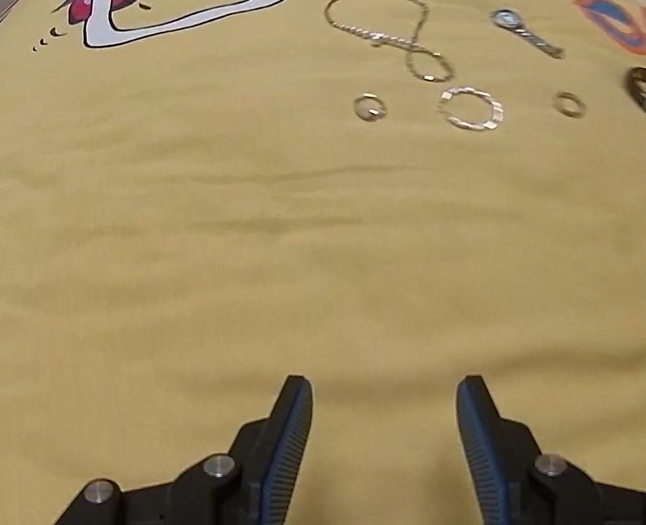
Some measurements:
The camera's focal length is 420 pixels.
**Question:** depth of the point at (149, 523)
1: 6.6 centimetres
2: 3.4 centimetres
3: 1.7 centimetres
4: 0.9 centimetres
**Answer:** 1

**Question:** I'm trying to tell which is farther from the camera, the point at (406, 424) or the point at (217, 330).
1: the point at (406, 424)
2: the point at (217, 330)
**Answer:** 2

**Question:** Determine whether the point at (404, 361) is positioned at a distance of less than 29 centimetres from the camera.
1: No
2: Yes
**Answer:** 2

